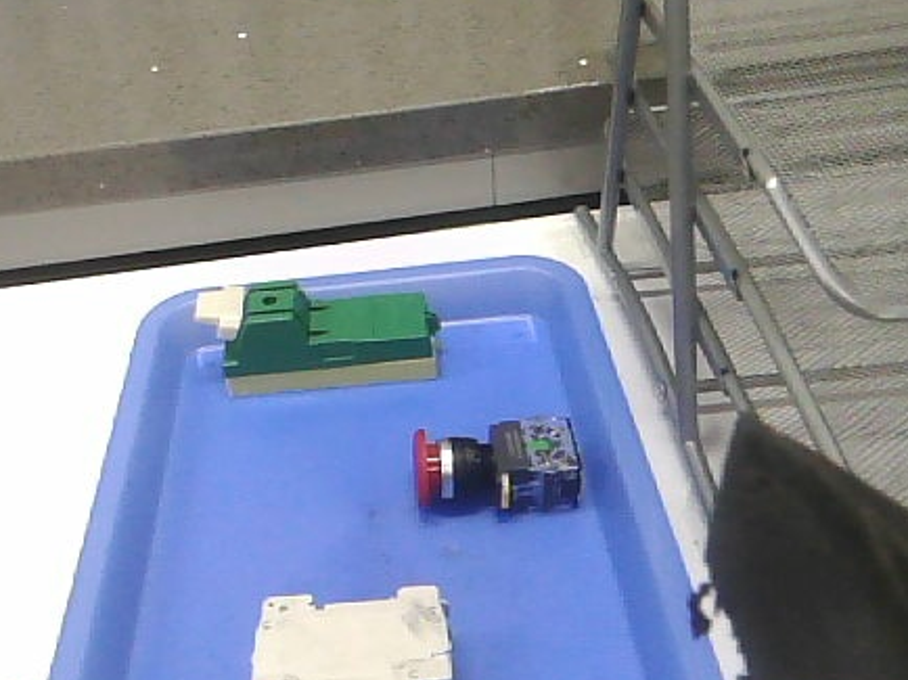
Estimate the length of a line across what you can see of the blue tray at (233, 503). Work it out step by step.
Actual span ≈ 25.5 cm
Edge pixels: (88, 532), (670, 532)
Apparent span = 670 - 88 = 582 px
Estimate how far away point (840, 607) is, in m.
0.08
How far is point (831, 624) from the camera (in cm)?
8.1
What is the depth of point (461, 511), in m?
0.49
